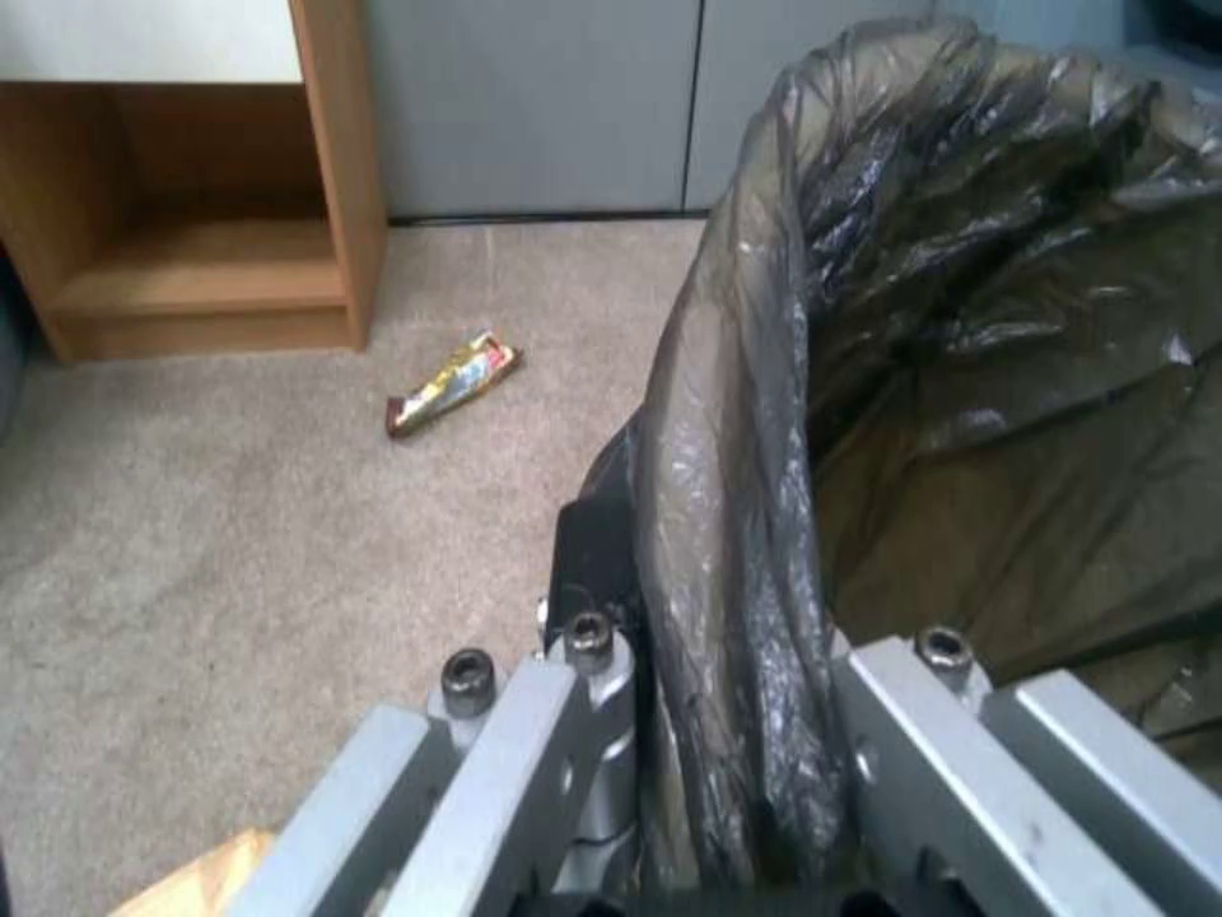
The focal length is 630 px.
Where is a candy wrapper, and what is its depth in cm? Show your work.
Position in the image: (481, 361)
Endpoints: (387, 429), (505, 345)
Span in pixels = sqrt((505 - 387)**2 + (429 - 345)**2) = 145 px
Physical span ~ 18.7 cm
Distance from the camera = focal length * physical span / span in pixels = 630 * 18.7 / 145 = 81.2 cm
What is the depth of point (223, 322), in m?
0.860
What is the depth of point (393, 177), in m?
1.090
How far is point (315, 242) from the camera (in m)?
0.947
